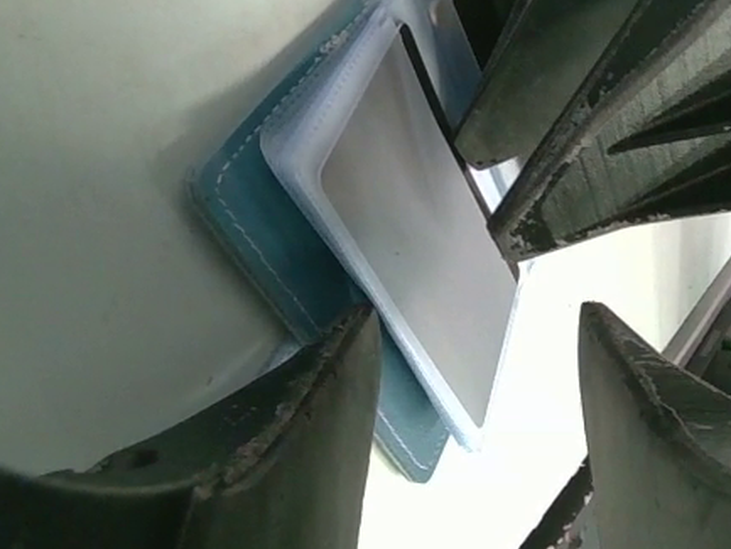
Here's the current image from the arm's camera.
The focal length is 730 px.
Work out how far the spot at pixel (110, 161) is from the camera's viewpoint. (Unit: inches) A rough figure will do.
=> 5
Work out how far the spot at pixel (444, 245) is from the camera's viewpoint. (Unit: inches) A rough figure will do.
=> 7
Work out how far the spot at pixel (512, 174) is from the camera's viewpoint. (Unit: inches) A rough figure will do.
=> 8
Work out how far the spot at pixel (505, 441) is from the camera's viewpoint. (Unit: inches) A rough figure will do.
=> 9
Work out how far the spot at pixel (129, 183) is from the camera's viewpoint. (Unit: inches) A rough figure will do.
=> 5
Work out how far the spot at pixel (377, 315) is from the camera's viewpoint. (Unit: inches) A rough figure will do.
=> 6
